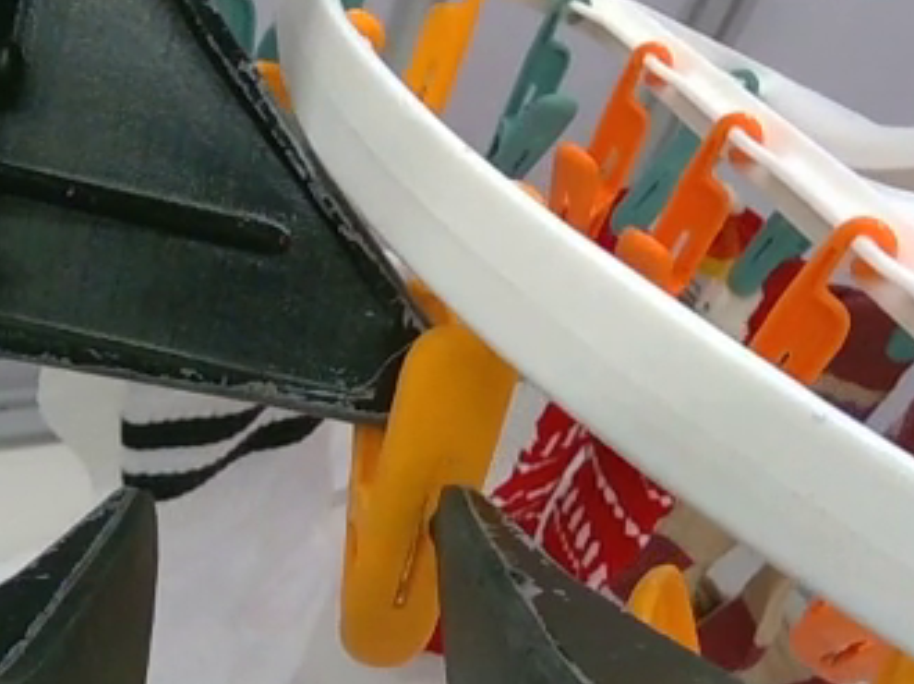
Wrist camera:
Query: remaining fingertip advance to the orange clip at x=801, y=336? Reply in plain English.
Result: Measured along the approach axis, the fingertips are short of the orange clip at x=801, y=336 by 7.0 cm.
Query: Which way should the end effector shift to line up with the orange clip at x=801, y=336, left or right? Reply in plain English.
Result: Relative to my fingers, the orange clip at x=801, y=336 is on my right.
